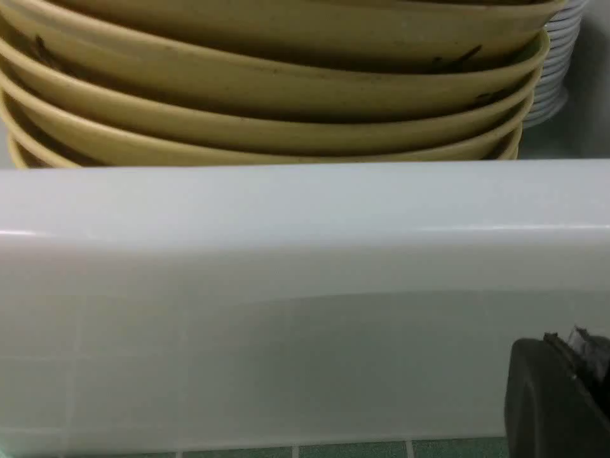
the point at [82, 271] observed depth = 0.13 m.
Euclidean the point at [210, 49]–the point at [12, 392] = 0.12 m.
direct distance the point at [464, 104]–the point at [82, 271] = 0.12 m.
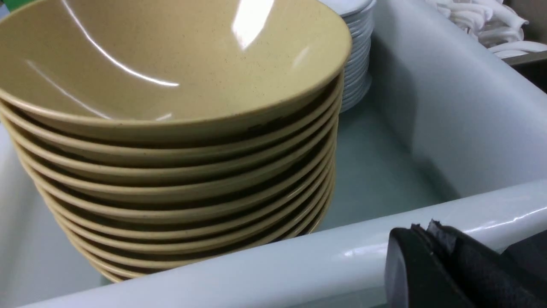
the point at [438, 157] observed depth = 0.37 m.
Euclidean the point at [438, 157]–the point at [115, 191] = 0.30 m.
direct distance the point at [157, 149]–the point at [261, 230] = 0.09 m.
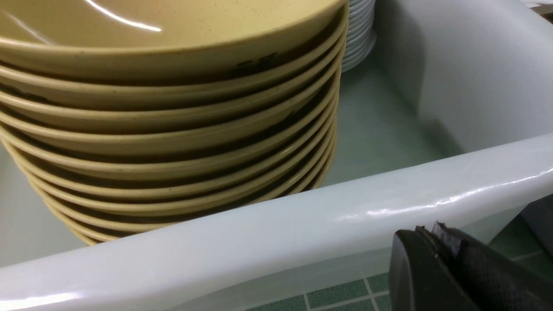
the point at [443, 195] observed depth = 0.18 m.
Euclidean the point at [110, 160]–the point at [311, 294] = 0.19 m.
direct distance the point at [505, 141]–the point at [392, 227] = 0.16 m.
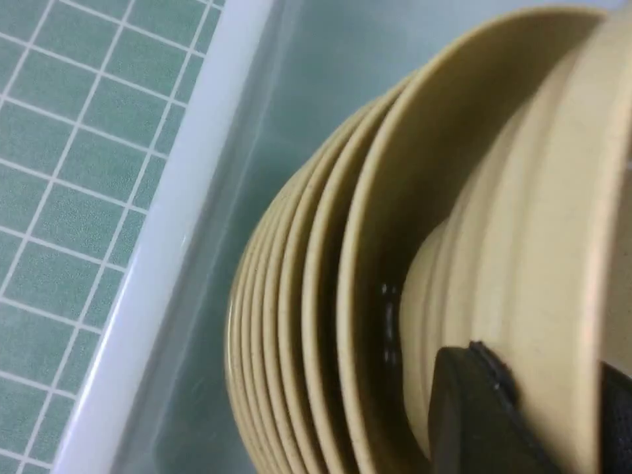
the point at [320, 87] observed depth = 0.43 m.
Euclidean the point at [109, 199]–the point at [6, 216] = 0.06 m.
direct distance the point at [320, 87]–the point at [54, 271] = 0.22 m.
